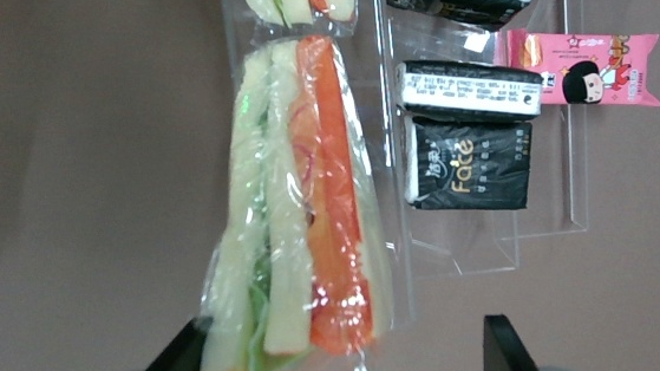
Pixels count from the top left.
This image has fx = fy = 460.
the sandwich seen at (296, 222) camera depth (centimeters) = 15.6
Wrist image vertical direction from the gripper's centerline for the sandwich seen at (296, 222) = up
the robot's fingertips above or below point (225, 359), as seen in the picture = above
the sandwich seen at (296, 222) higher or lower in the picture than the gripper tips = higher
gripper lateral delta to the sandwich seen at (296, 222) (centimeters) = 2.0 to the left
